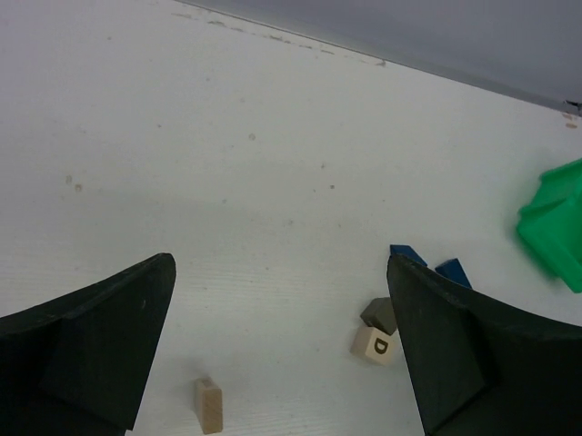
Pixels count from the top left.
20 centimeters forward along the gripper axis — would that still leave it short of the tan block at 373,345? True or false? -> false
The tan block at 373,345 right of the gripper? True or false? -> true
